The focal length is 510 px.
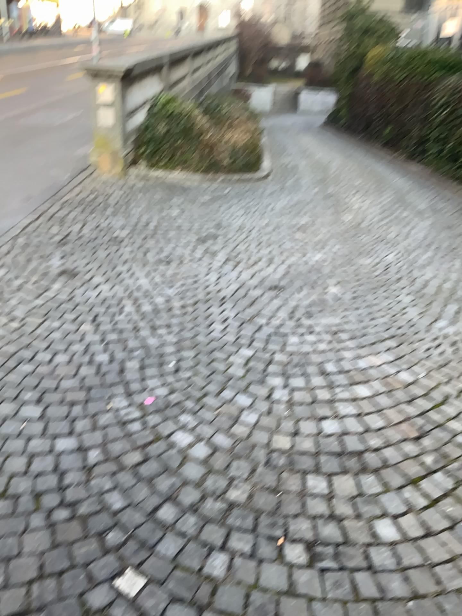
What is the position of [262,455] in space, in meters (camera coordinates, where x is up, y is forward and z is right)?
(-0.61, 2.03, 0.13)

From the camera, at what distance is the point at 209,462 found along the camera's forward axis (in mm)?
1987

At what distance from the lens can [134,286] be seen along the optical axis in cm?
320

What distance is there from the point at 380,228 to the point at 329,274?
1.26 m

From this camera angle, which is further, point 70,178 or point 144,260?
point 70,178

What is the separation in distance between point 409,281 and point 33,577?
2894 millimetres

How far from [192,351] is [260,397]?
1.55 feet

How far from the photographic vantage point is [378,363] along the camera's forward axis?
2.59 metres

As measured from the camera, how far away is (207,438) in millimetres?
2100

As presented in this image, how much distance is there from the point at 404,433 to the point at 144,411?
111 centimetres

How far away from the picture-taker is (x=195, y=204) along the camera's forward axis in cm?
459

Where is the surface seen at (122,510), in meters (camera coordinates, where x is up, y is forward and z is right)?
(-0.72, 1.77, -0.37)

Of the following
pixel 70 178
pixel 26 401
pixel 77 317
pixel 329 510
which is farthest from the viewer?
pixel 70 178

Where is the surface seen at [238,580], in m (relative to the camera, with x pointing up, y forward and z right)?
(-0.84, 1.55, 0.02)

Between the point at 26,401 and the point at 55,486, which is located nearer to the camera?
the point at 55,486

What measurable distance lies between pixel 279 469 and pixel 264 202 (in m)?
3.30

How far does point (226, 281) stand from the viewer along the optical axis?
11.0ft

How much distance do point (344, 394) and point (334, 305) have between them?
0.88 m

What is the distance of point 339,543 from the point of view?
1.69 meters

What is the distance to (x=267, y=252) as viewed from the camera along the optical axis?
3.86 metres

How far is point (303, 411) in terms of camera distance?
7.41 feet

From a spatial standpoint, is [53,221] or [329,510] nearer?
[329,510]

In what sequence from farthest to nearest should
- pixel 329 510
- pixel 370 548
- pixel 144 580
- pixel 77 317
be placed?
pixel 77 317 → pixel 329 510 → pixel 370 548 → pixel 144 580
